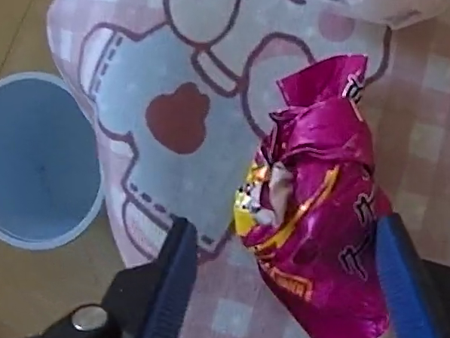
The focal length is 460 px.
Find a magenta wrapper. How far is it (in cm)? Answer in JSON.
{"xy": [319, 210], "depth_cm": 11.3}
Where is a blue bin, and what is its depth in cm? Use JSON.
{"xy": [31, 161], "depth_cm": 73.7}
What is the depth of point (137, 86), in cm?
14.3
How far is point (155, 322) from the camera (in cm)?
7.8
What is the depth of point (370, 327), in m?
0.113
